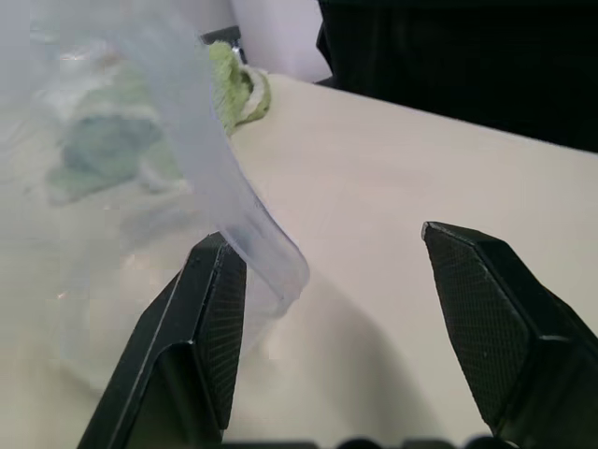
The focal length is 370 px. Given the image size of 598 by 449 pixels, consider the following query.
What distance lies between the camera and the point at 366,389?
115 millimetres

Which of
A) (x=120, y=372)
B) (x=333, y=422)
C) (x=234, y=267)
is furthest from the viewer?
(x=333, y=422)

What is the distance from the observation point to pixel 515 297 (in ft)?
0.203

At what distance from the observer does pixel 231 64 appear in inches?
11.21

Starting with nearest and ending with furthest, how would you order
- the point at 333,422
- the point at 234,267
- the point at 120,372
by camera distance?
1. the point at 120,372
2. the point at 234,267
3. the point at 333,422

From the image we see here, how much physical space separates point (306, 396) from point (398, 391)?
2.8 cm

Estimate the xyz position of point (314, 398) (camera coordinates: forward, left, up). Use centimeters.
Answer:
(11.4, -0.6, -5.4)

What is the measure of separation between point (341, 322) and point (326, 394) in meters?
0.026

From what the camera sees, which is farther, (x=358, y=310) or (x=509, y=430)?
(x=358, y=310)

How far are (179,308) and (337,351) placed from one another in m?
0.078

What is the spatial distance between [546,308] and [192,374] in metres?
0.059

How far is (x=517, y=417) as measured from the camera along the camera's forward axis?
62 mm

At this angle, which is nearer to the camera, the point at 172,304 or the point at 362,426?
the point at 172,304

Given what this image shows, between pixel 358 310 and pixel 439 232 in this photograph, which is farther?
pixel 358 310

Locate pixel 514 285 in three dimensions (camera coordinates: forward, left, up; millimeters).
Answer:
(64, -39, -11)

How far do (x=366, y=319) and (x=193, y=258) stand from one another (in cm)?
8.0

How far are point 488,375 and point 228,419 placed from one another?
5.0 centimetres

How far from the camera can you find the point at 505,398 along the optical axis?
0.205ft

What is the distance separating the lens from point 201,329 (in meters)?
0.060

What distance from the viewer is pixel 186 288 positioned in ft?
0.219

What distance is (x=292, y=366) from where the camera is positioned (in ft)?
0.403

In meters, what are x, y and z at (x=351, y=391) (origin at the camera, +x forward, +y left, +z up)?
(0.115, -0.018, -0.053)

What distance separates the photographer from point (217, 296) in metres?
0.067
